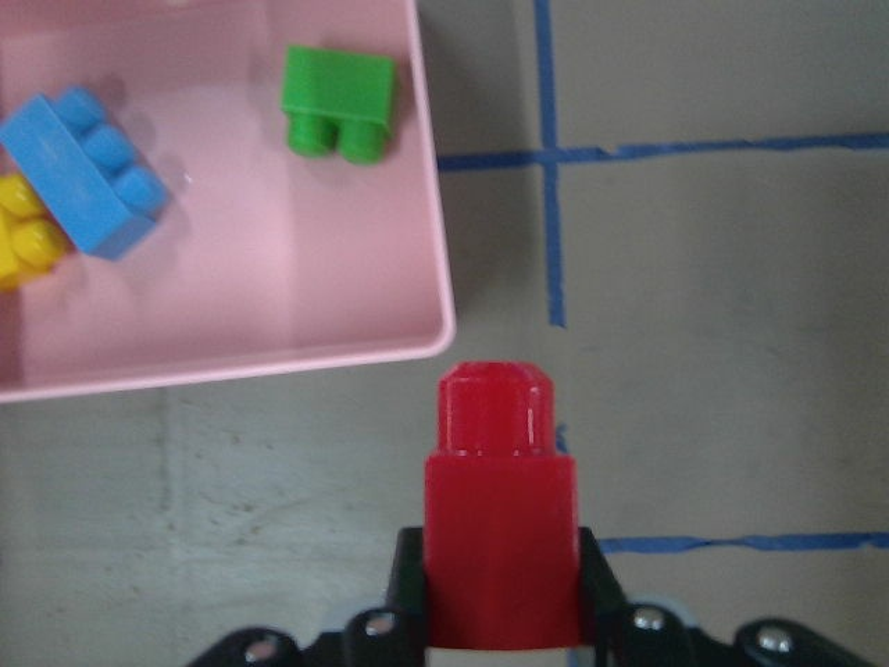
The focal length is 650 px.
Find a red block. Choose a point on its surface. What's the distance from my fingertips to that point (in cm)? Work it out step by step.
Where the fingertips would meet: at (494, 566), depth: about 16.0 cm
Red block: at (502, 556), depth: about 13.5 cm
Forward = object depth - fingertip depth = 13.5 - 16.0 = -2.5 cm
Right of the fingertips: about 0.0 cm
Down from the fingertips: about -1.1 cm
Distance = sqrt(forward^2 + right^2 + down^2) = sqrt((-2.5)^2 + 0.0^2 + (-1.1)^2) = 2.7 cm
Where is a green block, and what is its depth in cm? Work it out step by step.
Pixel: (338, 93)
Edge pixels: (282, 98), (392, 112)
Apparent size = sqrt((392 - 282)^2 + (112 - 98)^2) = 111 px
Actual size: about 6.5 cm
Depth = focal length * actual size / apparent size = 650 * 6.5 / 111 = 38.1 cm
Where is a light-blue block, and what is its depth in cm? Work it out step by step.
Pixel: (75, 159)
Edge pixels: (32, 101), (138, 240)
Apparent size = sqrt((138 - 32)^2 + (240 - 101)^2) = 175 px
Actual size: about 10.0 cm
Depth = focal length * actual size / apparent size = 650 * 10.0 / 175 = 37.1 cm
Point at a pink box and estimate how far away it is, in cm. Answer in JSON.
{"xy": [285, 263], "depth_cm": 40.7}
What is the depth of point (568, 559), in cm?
13.5
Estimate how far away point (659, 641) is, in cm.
10.6
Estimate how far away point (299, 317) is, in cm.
40.6
